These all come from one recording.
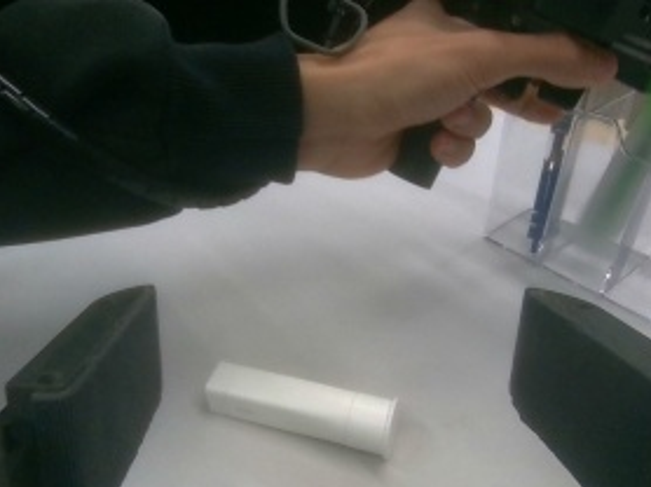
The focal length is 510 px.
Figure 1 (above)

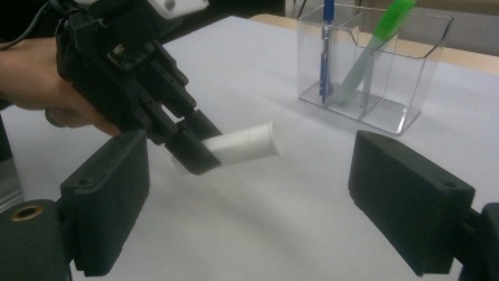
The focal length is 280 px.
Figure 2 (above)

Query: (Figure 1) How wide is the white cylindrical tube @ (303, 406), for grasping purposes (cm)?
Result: 2.3 cm
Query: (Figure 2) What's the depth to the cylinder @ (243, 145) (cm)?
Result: 20.6 cm
